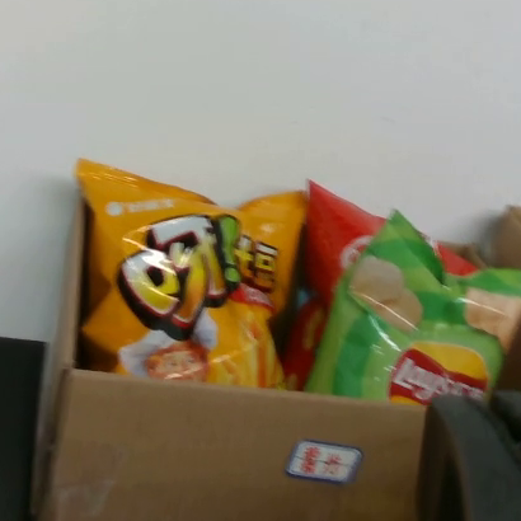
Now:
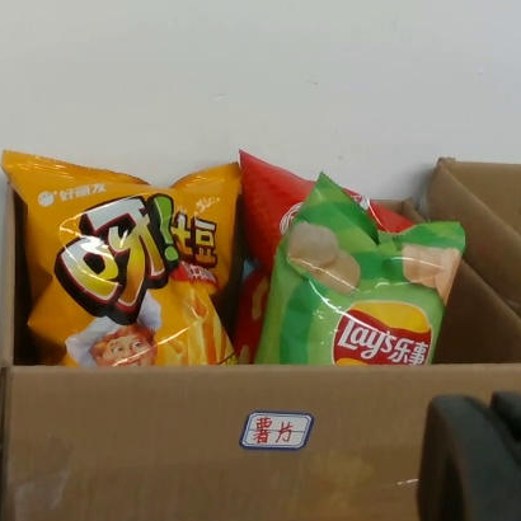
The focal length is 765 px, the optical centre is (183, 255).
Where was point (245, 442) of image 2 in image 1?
[291, 470]
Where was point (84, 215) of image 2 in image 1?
[150, 228]
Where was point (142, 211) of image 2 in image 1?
[207, 230]
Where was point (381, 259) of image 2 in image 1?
[444, 301]
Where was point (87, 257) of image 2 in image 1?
[149, 270]
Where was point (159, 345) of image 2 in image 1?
[212, 363]
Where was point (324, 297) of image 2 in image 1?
[384, 333]
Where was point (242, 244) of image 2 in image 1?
[300, 273]
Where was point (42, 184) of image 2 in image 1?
[112, 195]
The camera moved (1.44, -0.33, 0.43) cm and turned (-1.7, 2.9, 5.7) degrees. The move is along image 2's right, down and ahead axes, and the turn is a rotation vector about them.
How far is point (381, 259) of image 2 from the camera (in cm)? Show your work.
Same point in image 1: (444, 301)
Lens distortion: small
Corrected for the turn = (444, 301) rotated by (1.7, -2.9, -5.7) degrees = (403, 254)
Disparity in x = 403 − 381 = 22 px
Pixels from centre = 403 − 183 = 220 px
Depth = (focal length × move right − pixels from centre × move ahead) ÷ disparity = (765 × 1.44 − 220 × 0.43) ÷ 22 = (1101.6 − 94.6) ÷ 22 = 1007 ÷ 22 = 45.8 cm
